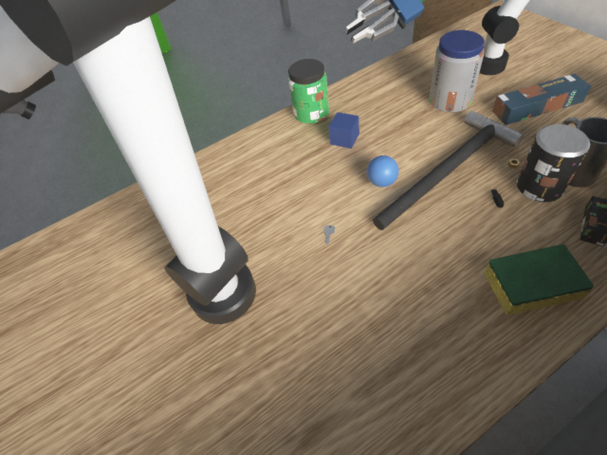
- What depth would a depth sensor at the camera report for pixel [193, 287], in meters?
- Around 0.530 m
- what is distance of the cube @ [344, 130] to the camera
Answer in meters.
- Around 0.793 m
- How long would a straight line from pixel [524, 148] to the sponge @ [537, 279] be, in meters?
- Around 0.312 m
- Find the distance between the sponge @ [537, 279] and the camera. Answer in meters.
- Around 0.569 m
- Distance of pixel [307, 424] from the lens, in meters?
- Around 0.523 m
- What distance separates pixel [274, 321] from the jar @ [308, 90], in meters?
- Around 0.462 m
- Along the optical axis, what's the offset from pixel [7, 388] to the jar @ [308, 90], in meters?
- Around 0.215 m
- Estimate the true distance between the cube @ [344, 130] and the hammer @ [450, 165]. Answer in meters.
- Around 0.206 m
